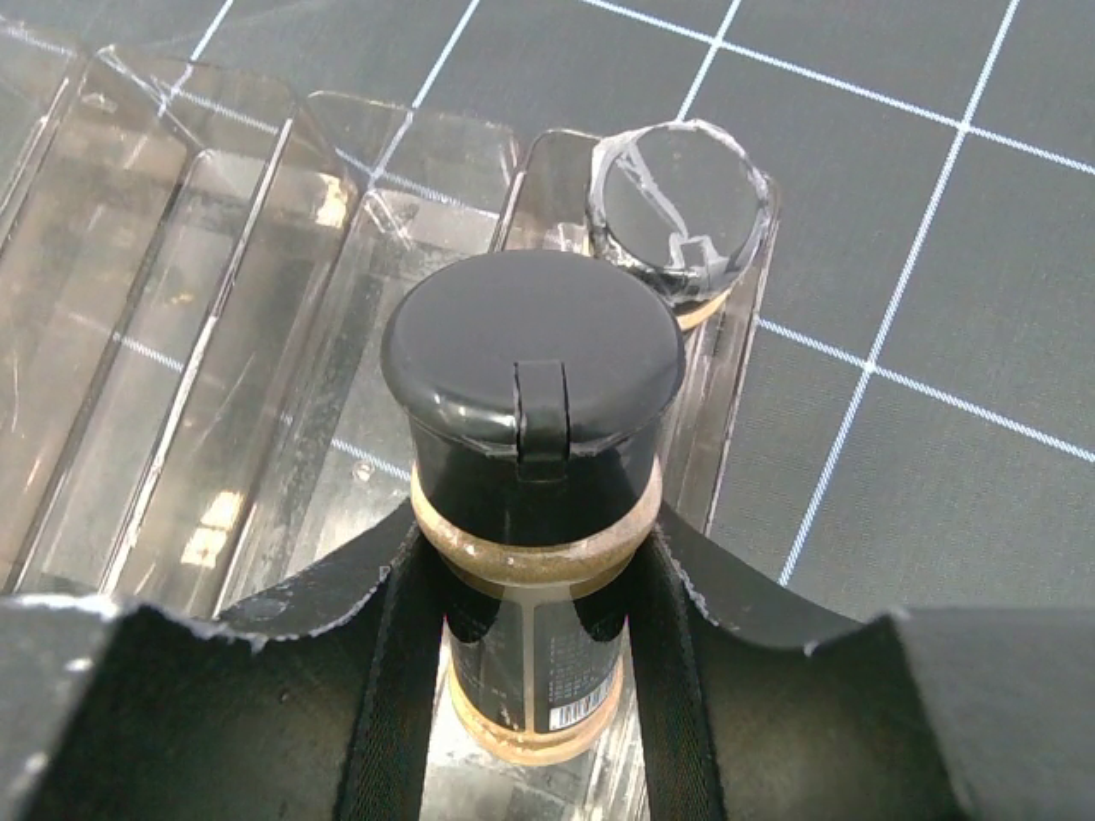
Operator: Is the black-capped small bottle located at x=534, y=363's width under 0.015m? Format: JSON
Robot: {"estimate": false}
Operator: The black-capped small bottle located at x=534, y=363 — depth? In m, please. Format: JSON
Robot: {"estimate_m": 0.086}
